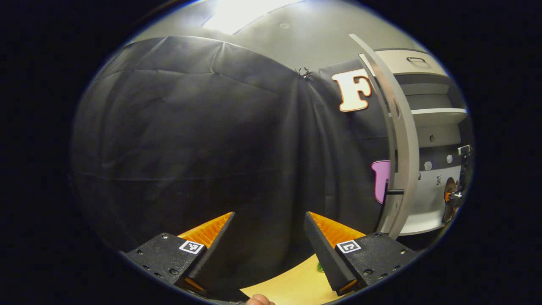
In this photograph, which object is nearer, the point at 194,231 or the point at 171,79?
the point at 194,231

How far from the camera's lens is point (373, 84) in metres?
0.267

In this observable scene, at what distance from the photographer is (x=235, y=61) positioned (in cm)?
39.2

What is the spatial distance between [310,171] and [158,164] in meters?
0.608

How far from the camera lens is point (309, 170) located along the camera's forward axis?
0.636m

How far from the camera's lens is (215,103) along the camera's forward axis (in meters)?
0.340

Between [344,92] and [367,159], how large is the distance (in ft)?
1.376

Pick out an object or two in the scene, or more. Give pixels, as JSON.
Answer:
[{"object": "handle", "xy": [410, 58]}, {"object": "cabinet", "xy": [436, 114]}]

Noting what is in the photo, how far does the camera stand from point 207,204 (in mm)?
299

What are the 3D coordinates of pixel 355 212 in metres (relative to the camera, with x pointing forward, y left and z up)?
(0.579, -0.470, -0.367)

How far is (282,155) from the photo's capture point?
52.1 centimetres

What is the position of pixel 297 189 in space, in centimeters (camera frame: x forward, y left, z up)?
(57.4, -11.8, -18.3)

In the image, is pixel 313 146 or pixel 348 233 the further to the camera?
pixel 313 146

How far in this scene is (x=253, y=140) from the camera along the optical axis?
16.91 inches

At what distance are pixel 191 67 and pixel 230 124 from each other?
26.0 cm

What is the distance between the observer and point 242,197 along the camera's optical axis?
0.379 metres

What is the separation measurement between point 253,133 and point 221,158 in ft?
0.472

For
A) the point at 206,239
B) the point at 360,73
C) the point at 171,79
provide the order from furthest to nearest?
the point at 360,73
the point at 171,79
the point at 206,239
